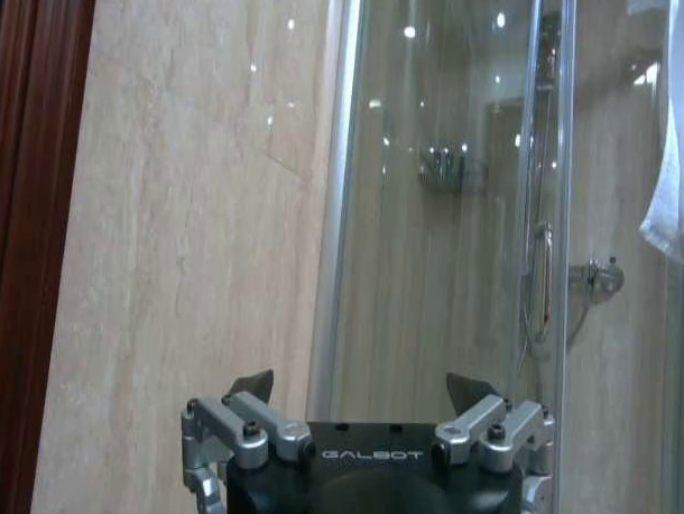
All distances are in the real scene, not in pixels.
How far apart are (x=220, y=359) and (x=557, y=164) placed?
60.4 cm

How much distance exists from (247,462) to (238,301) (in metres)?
0.470

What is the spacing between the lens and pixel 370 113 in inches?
31.48

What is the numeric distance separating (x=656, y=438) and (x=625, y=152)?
70.6 cm

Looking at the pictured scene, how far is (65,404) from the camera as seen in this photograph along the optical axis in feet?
1.193

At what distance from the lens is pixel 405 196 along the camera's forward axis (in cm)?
75.6

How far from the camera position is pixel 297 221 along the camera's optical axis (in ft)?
2.274

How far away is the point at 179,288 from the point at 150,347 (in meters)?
0.064

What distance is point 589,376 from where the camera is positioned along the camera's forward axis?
1.221 metres

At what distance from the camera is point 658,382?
114.2 centimetres

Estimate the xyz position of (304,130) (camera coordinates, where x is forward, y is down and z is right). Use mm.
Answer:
(705, -182, -72)

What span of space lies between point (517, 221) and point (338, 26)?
484 millimetres

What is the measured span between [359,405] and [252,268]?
313 mm

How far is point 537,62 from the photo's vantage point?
64.3 cm

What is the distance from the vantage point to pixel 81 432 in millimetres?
378

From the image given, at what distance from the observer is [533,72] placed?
65.1 cm

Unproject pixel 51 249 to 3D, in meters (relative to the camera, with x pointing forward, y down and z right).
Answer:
(0.333, -0.005, -0.267)

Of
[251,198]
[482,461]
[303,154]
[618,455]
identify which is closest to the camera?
[482,461]

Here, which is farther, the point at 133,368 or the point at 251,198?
the point at 251,198

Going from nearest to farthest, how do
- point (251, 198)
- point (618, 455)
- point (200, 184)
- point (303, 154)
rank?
point (200, 184) < point (251, 198) < point (303, 154) < point (618, 455)

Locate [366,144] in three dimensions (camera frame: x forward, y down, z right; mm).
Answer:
(795, -183, 52)

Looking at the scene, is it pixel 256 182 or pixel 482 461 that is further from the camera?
pixel 256 182

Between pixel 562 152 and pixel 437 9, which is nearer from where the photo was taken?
pixel 562 152
